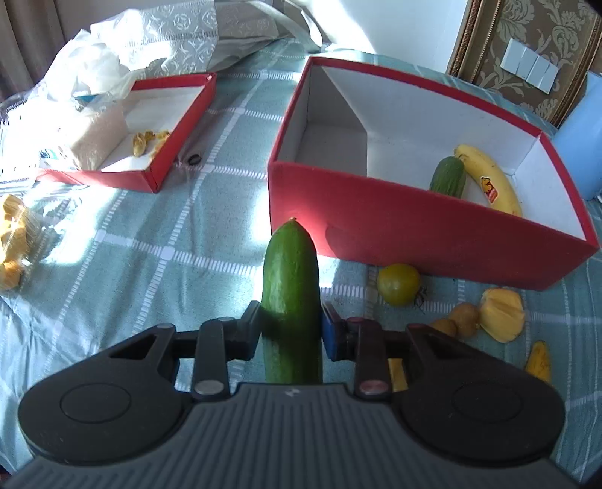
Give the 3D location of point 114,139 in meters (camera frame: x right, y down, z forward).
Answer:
(-0.227, -0.127, 0.292)

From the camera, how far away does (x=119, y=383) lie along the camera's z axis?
0.055m

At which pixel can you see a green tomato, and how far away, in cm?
[398, 284], 19.6 cm

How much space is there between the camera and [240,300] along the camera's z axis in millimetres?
212

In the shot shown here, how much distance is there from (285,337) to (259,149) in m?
0.227

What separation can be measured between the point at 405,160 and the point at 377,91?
0.084 metres

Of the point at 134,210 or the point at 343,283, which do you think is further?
the point at 134,210

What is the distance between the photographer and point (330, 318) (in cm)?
11.7

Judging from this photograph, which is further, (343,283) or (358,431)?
(343,283)

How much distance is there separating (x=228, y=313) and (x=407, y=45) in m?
0.737

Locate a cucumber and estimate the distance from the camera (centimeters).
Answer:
(291, 297), 13.4 centimeters

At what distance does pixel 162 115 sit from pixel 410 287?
1.180 feet

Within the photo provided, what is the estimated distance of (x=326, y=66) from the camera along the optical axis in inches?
9.96

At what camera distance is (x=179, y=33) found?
31.9 centimetres

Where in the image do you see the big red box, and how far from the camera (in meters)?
[414, 233], 0.180 meters

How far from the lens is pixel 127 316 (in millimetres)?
201

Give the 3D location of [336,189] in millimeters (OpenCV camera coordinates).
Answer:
(26, -29, 161)

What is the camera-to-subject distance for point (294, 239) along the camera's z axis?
0.474ft

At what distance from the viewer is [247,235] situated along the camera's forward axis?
244 mm

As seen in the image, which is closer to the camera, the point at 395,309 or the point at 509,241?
the point at 509,241
